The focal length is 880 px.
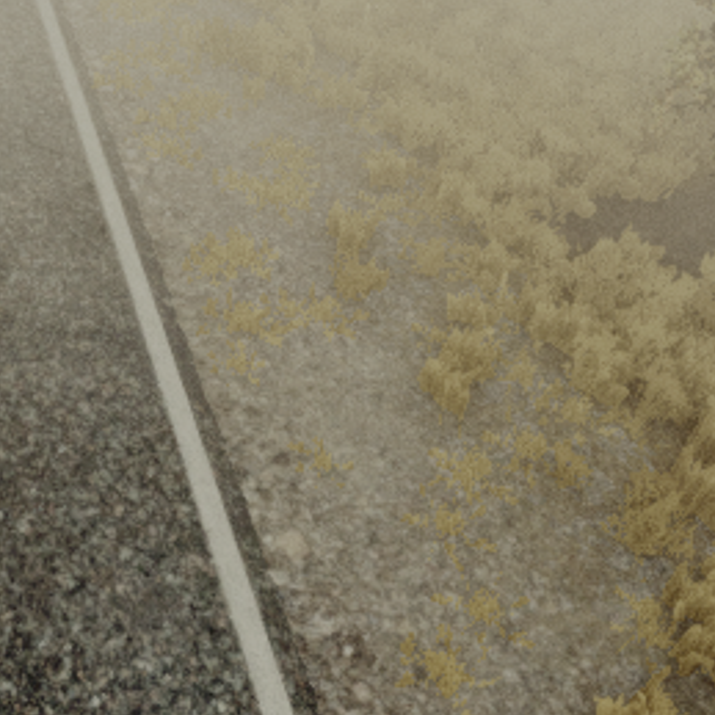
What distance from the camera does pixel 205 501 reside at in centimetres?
562

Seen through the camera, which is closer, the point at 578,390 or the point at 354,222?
the point at 578,390

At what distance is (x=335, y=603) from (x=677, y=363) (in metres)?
4.03

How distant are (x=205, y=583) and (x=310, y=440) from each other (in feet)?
5.12

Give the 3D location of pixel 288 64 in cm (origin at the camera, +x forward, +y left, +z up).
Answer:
(1123, 87, 367)

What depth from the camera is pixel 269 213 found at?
28.2 ft

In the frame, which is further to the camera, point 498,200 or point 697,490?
point 498,200

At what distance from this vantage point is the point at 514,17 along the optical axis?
14.0 meters

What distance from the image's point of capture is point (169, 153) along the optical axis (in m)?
9.03

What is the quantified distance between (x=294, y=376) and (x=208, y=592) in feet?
7.21

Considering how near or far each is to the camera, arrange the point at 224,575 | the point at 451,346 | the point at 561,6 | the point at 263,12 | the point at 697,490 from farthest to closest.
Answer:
1. the point at 561,6
2. the point at 263,12
3. the point at 451,346
4. the point at 697,490
5. the point at 224,575

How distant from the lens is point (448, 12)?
1399 centimetres

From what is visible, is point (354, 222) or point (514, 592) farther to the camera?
point (354, 222)

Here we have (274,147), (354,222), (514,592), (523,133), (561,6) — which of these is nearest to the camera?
(514,592)

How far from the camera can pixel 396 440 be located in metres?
6.57

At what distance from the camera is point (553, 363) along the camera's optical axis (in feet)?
25.1

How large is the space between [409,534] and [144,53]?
7.32 meters

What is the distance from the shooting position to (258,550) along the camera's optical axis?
5.52 metres

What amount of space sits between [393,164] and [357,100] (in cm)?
172

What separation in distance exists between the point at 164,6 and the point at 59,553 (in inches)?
357

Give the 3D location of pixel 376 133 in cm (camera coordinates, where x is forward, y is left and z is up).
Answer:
(1035, -22, 258)

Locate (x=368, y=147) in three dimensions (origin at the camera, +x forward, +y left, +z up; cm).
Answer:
(1003, -12, 235)

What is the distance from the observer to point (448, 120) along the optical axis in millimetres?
10854
